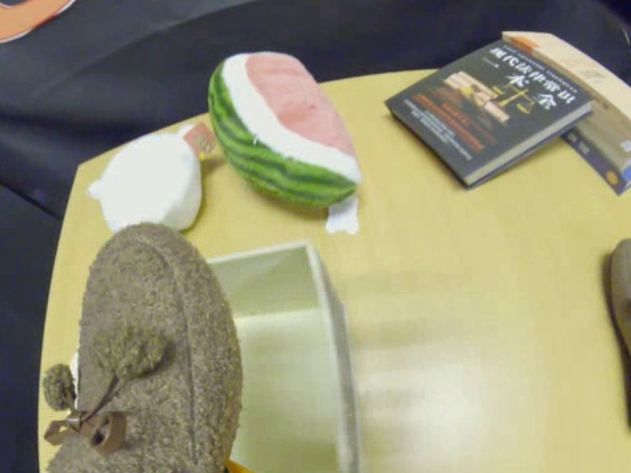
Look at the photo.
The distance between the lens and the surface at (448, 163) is 41.6 centimeters.
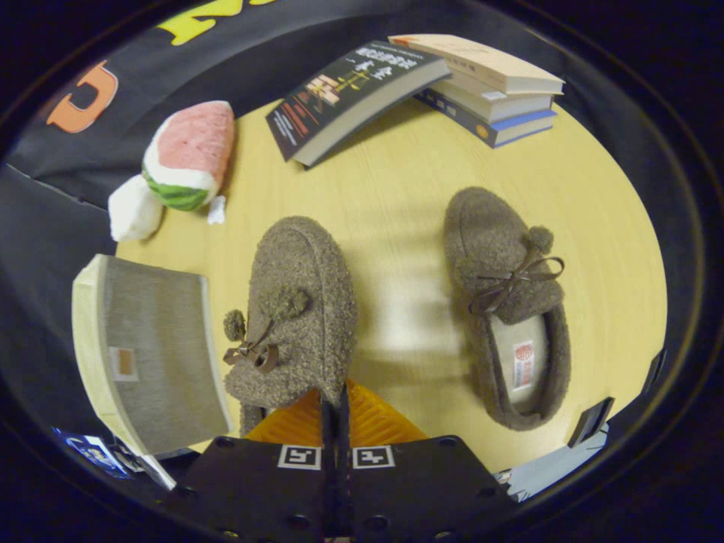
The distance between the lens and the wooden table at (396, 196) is 26.5 centimeters.
